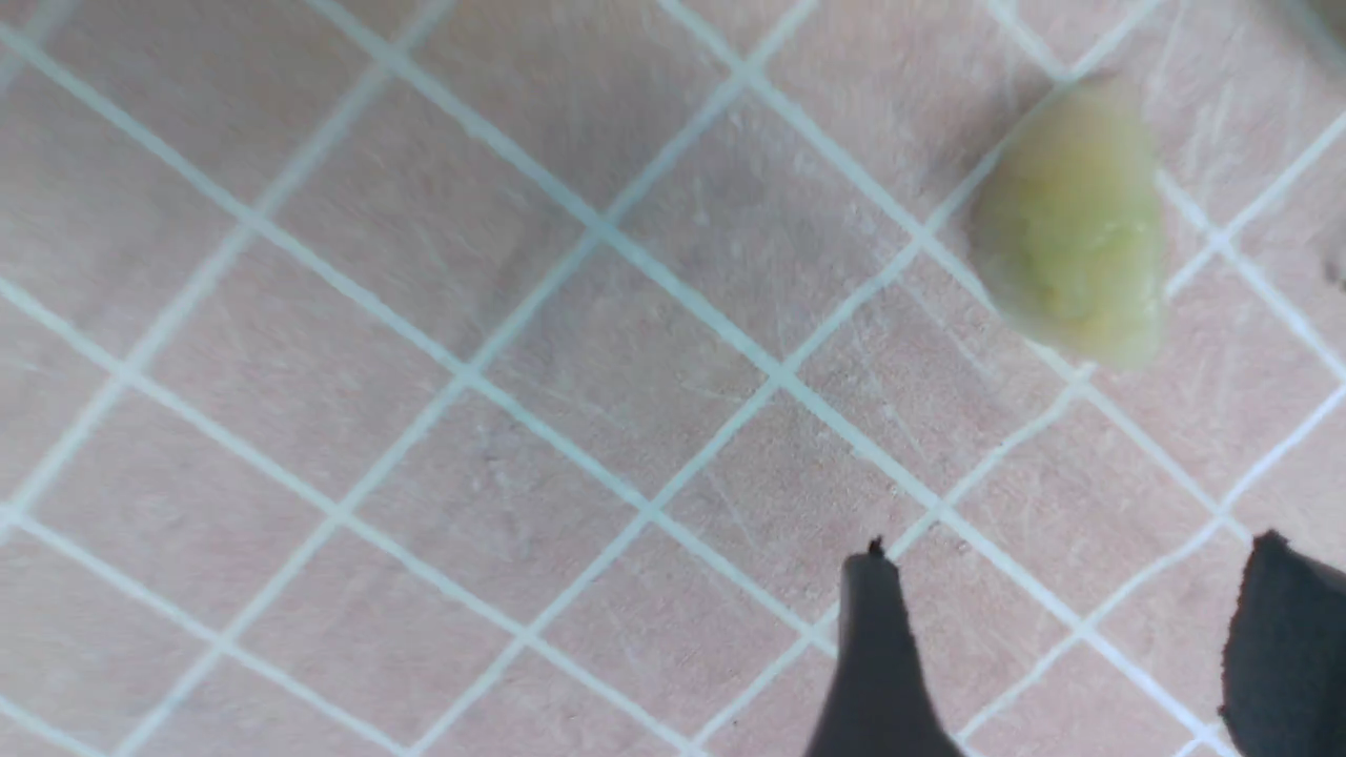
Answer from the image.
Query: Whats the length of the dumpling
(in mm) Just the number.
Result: 52
